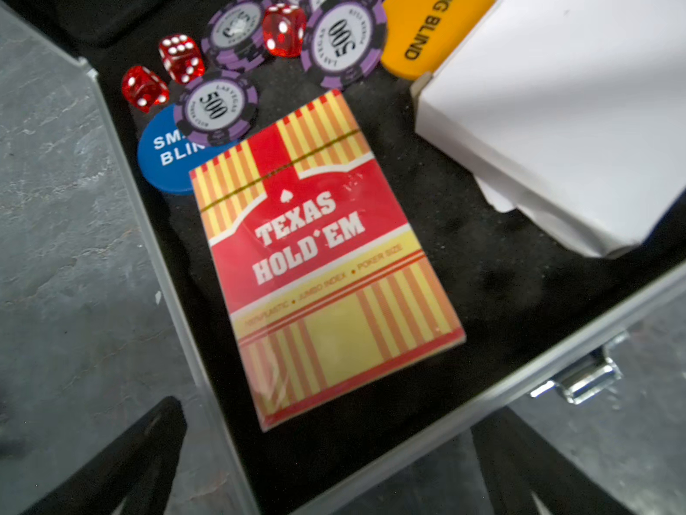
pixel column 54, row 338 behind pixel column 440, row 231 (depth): 3.1 centimeters
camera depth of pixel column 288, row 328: 9.7 centimeters
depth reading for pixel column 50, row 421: 14.1 centimeters
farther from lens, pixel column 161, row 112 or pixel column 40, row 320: pixel column 40, row 320
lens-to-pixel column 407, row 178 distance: 12.3 centimeters
